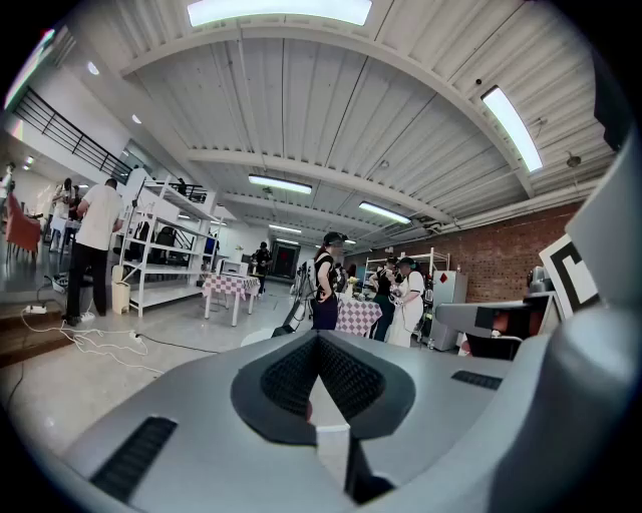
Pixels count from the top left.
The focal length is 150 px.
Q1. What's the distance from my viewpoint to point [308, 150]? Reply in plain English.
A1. Relative to the camera, point [308, 150] sits at a depth of 2.059 m.

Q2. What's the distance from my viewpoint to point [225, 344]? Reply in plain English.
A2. Relative to the camera, point [225, 344] sits at a depth of 1.575 m.

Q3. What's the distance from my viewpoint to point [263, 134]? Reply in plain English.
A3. Relative to the camera, point [263, 134] sits at a depth of 1.784 m.

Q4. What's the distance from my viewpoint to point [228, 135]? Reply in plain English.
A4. Relative to the camera, point [228, 135] sits at a depth of 1.792 m.

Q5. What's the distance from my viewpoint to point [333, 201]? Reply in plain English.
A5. Relative to the camera, point [333, 201] sits at a depth of 3.670 m.

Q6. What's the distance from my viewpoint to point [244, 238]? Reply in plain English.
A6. Relative to the camera, point [244, 238] sits at a depth of 5.525 m.

